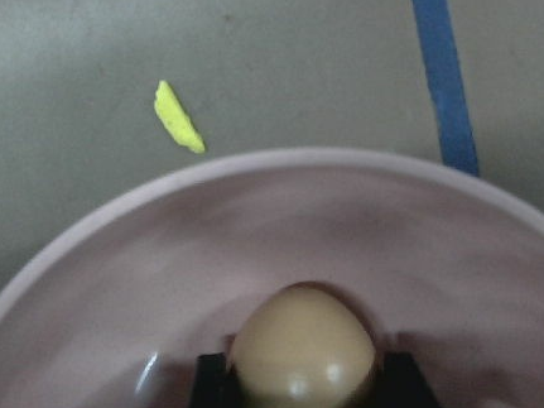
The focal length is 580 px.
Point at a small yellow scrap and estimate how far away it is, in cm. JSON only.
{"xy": [179, 119], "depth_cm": 17.3}
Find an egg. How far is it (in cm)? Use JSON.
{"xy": [303, 363], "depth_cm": 14.3}
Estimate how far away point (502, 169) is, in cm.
17.7
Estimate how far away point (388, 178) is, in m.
0.136
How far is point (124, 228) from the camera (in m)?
0.133
